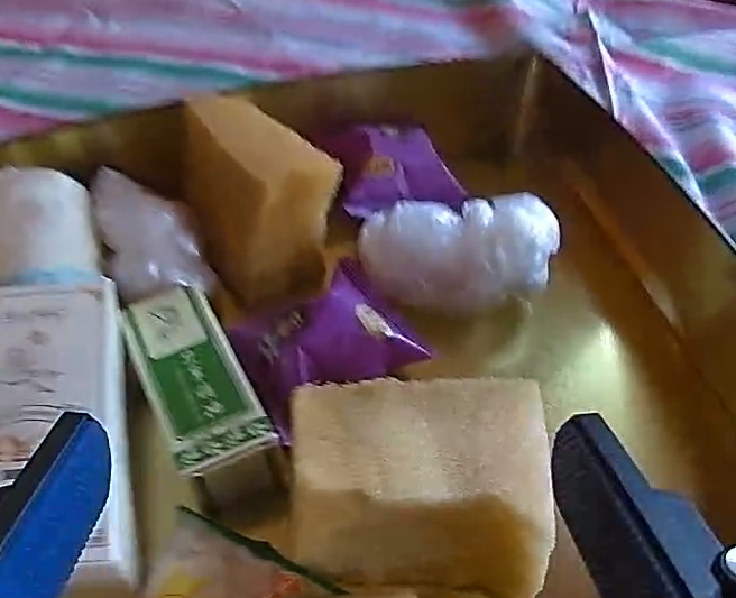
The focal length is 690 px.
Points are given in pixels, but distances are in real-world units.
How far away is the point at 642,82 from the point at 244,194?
0.294 m

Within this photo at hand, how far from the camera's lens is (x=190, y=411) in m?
0.205

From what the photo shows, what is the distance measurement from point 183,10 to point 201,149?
21.6cm

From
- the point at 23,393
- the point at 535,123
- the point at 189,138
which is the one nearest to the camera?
the point at 23,393

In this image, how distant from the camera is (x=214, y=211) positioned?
0.857 ft

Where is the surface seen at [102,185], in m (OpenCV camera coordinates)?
(-0.105, -0.044, 0.258)

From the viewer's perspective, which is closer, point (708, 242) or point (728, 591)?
point (728, 591)

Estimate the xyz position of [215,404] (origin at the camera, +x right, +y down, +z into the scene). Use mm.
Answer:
(-46, 33, 207)

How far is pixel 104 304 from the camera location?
20.4cm

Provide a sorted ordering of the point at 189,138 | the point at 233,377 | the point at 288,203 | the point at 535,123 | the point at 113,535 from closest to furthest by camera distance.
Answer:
the point at 113,535 < the point at 233,377 < the point at 288,203 < the point at 189,138 < the point at 535,123

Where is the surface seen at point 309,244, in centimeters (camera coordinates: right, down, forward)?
(-2.2, -2.1, 26.0)

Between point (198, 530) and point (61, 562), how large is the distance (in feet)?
0.356

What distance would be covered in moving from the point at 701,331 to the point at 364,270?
138 millimetres

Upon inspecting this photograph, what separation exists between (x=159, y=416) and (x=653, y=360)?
0.622ft

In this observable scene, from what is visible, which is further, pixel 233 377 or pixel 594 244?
pixel 594 244

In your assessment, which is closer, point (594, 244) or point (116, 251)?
point (116, 251)

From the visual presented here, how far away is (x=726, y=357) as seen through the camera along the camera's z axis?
0.797 feet

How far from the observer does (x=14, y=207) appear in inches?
9.23

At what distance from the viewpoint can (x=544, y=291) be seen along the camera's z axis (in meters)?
0.284

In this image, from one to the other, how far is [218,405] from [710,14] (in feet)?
1.690

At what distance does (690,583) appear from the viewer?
2.87 inches

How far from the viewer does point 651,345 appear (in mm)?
268

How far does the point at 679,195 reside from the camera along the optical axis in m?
0.251
